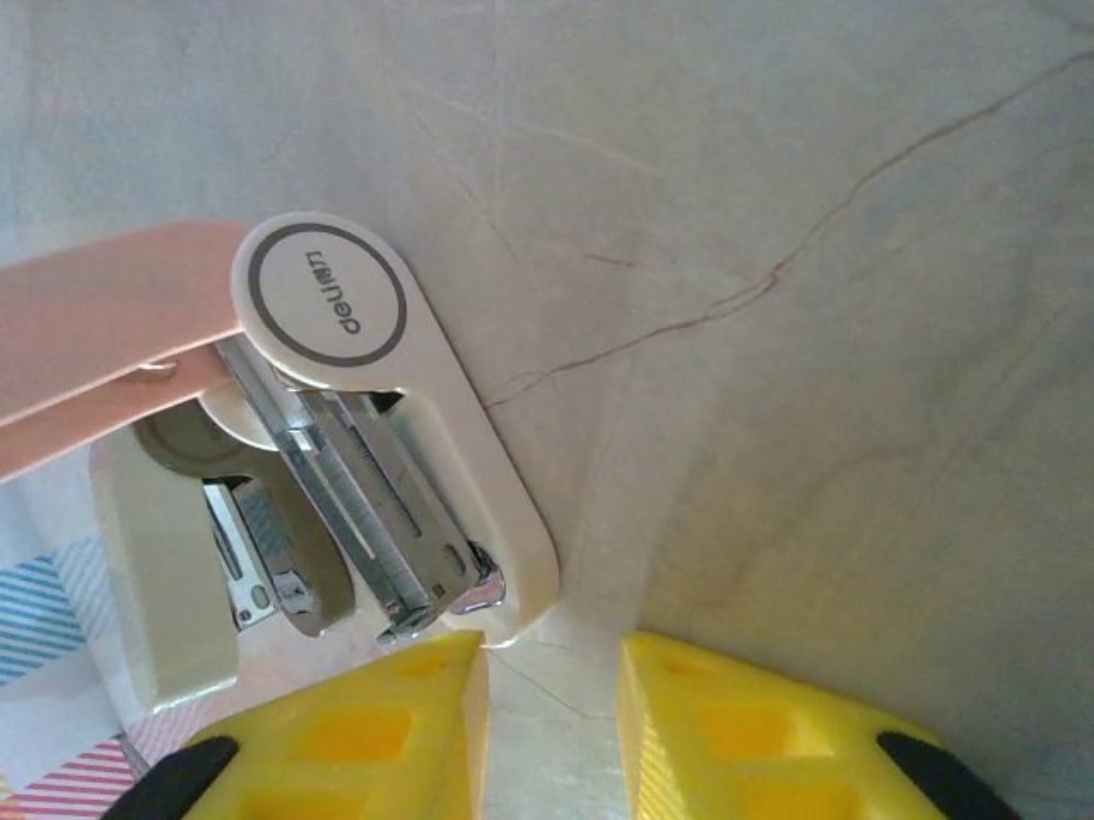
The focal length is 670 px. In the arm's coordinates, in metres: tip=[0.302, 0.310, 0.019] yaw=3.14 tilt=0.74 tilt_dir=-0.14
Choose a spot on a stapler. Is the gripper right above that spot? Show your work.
Stapler: pixel (368, 462)
Going straight down, the gripper lands at: (582, 639)
Offset right in the image: about -0.023 m
Offset up in the image: about 0.028 m
Image right, in the arm's axes = (cos(yaw), sin(yaw)) = (cos(3.14), sin(3.14)) = (-1.000, 0.002)
Image up, in the arm's axes = (-sin(yaw), cos(yaw)) = (-0.002, -1.000)
Move = offset right * image right + offset up * image up = -0.023 * (-1.000, 0.002) + 0.028 * (-0.002, -1.000) = (0.023, -0.028) m
New position = tip + move = (0.302, 0.310) + (0.023, -0.028) = (0.325, 0.282) m
Distance to move = sqrt(0.023^2 + (-0.028)^2) = 0.036 m
Lined up (within 0.02 m)? 0.036 >= 0.02, so no
